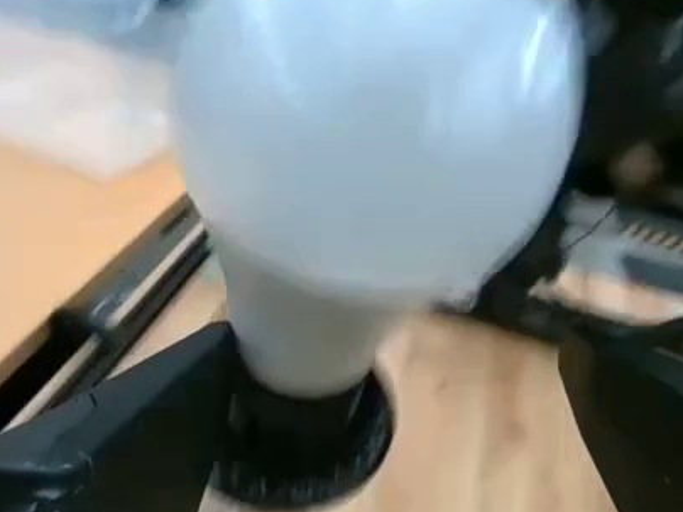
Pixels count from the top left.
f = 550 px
I need to know: is the spot at pixel (22, 430) over 5 inches from the camera? Return a boolean. False
How far into the scene is the spot at pixel (626, 468), counting from the camera, in inches? 3.4
Give me the range from the camera to the spot at pixel (151, 450). In inches, please. 2.8
